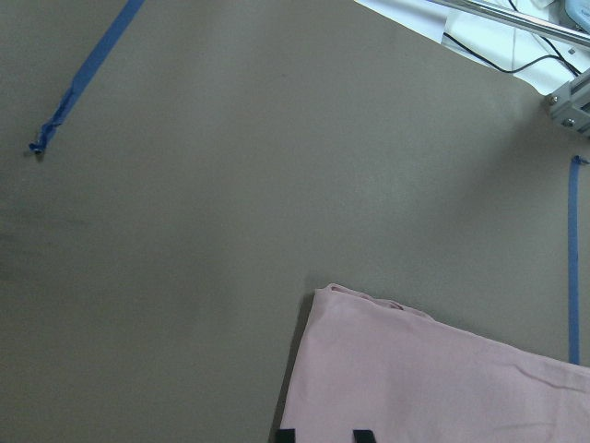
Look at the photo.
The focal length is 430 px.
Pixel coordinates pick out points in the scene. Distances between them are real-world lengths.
The straight-line distance between pixel (388, 30) and pixel (238, 269) is 0.266 m.
In the comparison between pixel (174, 377) and pixel (97, 123), the closer to the camera is pixel (174, 377).
distance from pixel (339, 235) to pixel (206, 299) is roughly 0.101 m
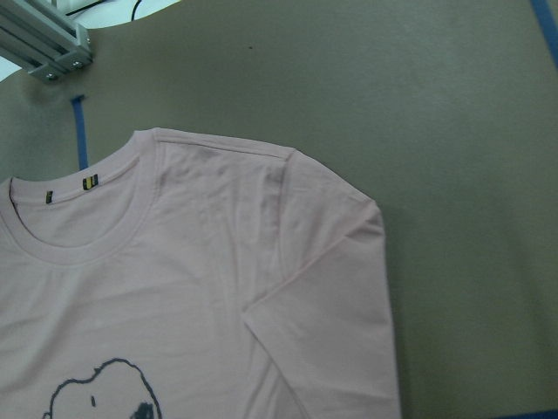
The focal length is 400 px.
The straight-line distance between pixel (3, 45) and pixel (370, 26) is 0.318 m.
In the comparison between pixel (155, 217) and pixel (448, 155), the closer to the camera is pixel (448, 155).
distance from pixel (448, 155) to pixel (22, 301) is roughly 0.401 m
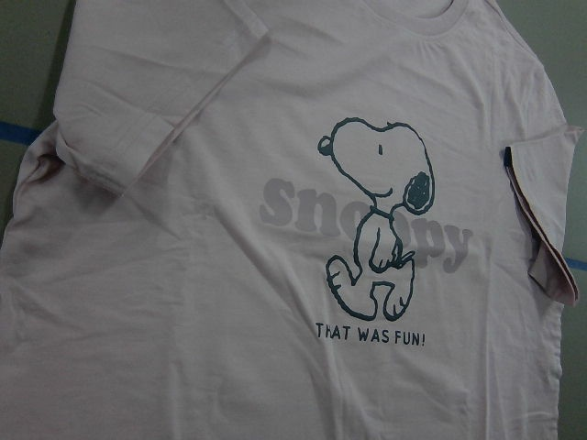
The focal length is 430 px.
The straight-line distance between pixel (192, 115) and pixel (38, 375) is 0.180 m.
In the comparison between pixel (483, 214) and pixel (38, 375), the closer to the camera is pixel (38, 375).
distance from pixel (483, 214) to pixel (550, 314) is roughly 0.135 m
